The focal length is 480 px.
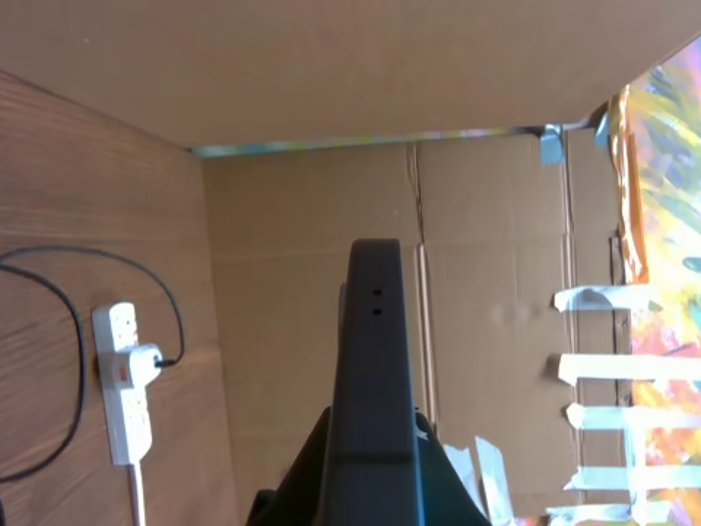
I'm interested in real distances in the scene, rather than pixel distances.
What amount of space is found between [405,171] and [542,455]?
2.168 feet

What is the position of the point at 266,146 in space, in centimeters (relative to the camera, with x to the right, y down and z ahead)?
(-16.9, -23.6, 97.9)

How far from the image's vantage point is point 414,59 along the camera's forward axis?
522mm

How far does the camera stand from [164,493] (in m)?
0.745

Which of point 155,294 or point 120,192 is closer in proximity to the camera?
point 120,192

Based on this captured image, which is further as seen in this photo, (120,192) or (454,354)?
(454,354)

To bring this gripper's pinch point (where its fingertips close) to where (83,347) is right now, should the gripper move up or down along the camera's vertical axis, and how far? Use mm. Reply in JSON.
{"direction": "down", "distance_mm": 67}

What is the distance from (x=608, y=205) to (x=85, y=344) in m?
0.934

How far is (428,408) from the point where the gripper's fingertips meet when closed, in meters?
0.945

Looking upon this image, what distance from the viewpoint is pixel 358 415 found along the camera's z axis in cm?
7.6

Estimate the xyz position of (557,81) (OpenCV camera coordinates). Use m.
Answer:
(0.278, -0.244, 0.617)

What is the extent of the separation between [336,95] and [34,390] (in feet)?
1.589

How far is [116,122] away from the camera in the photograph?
2.283 ft

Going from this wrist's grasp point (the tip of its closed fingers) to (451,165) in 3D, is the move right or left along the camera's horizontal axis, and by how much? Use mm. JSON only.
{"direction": "right", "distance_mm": 200}

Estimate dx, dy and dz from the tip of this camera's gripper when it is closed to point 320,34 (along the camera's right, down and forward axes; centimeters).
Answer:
(-3.3, -25.0, 35.5)

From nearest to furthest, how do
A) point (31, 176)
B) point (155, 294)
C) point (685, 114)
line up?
point (31, 176)
point (155, 294)
point (685, 114)

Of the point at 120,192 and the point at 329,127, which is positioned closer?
the point at 120,192

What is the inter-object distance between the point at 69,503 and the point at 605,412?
0.944 metres

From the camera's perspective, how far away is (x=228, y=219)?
1.000 meters

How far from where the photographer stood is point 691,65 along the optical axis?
90.4cm

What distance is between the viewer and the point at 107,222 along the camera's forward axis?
65.7 cm

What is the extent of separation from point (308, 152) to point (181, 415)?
1.790 feet

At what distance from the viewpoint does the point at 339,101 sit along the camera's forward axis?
2.173 feet

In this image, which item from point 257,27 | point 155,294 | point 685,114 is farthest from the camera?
point 685,114

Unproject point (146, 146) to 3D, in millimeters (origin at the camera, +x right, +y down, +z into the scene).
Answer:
(-325, -186, 781)

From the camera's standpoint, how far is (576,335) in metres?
0.951

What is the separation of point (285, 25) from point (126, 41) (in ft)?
0.493
